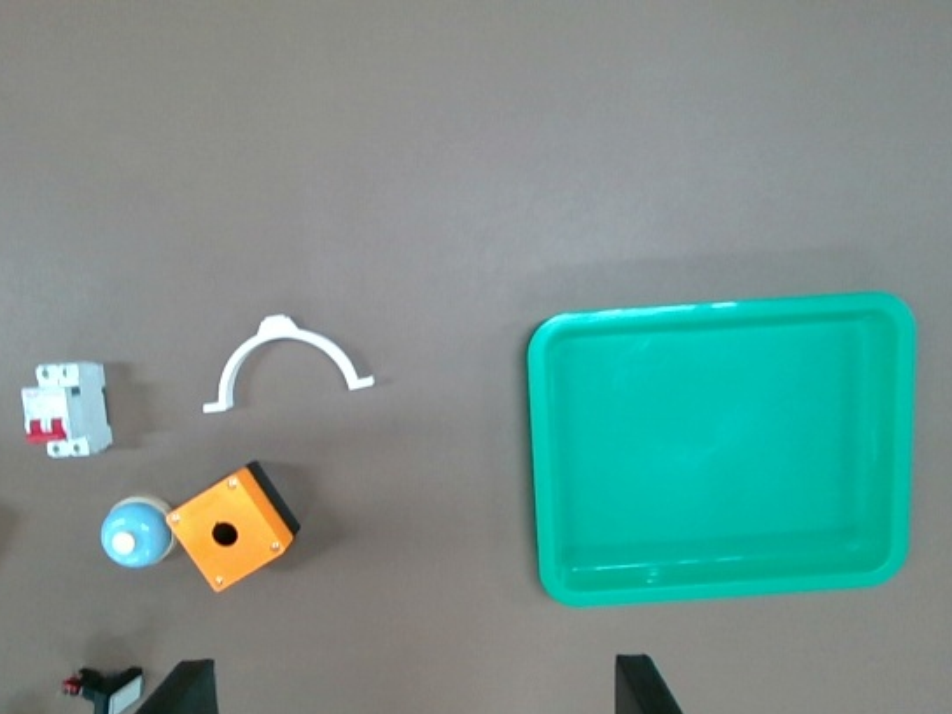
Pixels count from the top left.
The span of the green tray from edge to edge is 0.331m.
